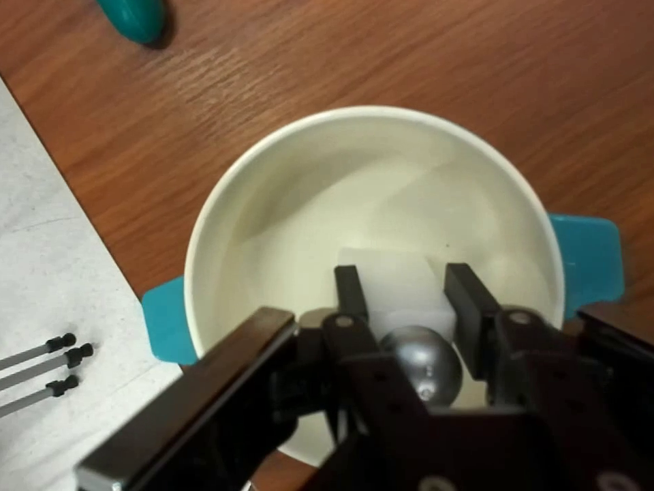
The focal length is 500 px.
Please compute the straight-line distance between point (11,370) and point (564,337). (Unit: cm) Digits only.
117.2
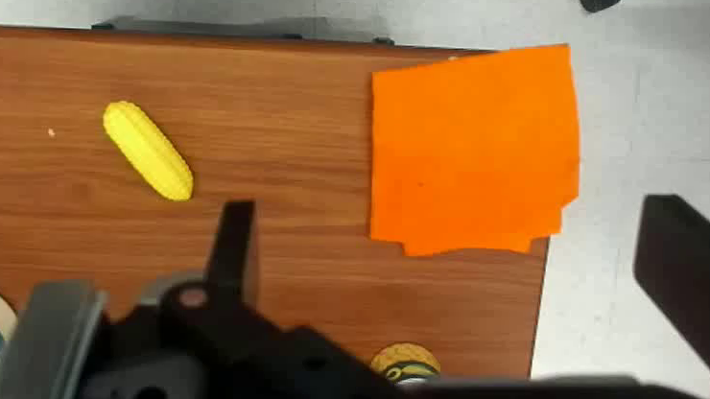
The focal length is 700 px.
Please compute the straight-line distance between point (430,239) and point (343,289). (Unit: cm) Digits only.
8.5
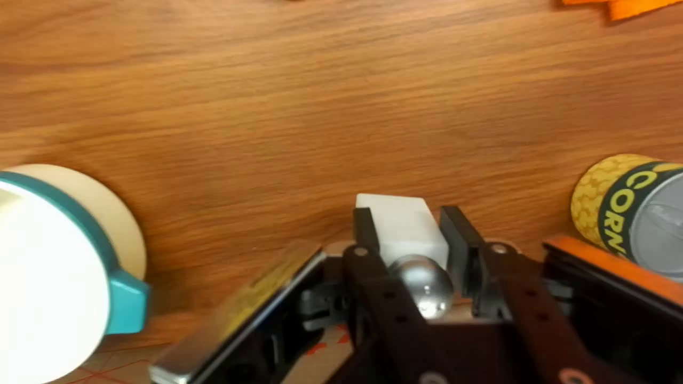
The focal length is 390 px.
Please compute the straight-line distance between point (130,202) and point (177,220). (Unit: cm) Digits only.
3.2
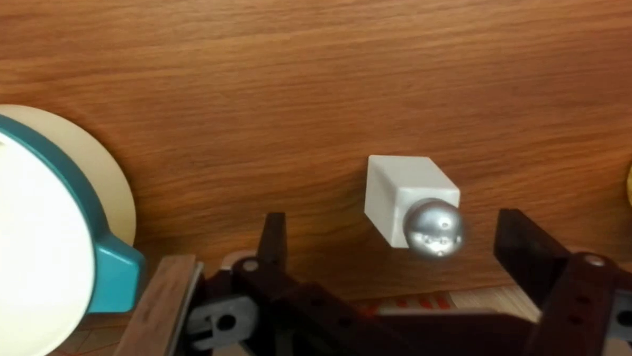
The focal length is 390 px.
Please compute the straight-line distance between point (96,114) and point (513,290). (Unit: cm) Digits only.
26.5
